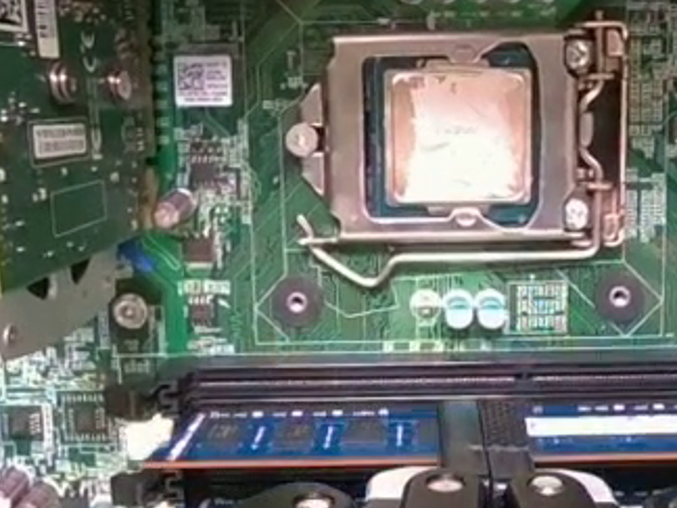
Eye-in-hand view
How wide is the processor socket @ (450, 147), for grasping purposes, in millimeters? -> 51 mm.
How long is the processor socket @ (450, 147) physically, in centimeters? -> 7.3 cm.
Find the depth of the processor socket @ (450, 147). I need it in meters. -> 0.183 m.
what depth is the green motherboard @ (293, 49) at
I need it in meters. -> 0.185 m.
